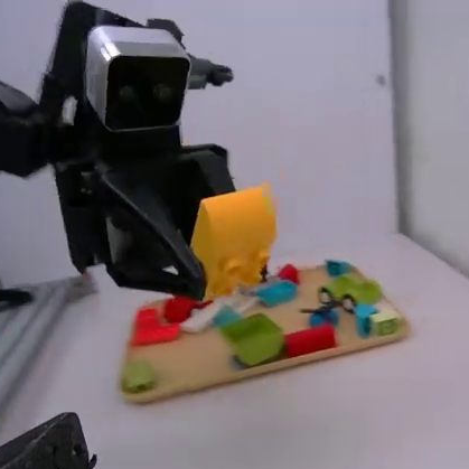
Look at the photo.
Input: Need to align with the yellow block: what's my horizontal and vertical correction? Report lengths in m. Use signs: + is right and up.
Output: [-0.029, +0.007]
Input: how far forward must the claw go to be level with the yellow block
Report lengths in m.
Output: 0.107
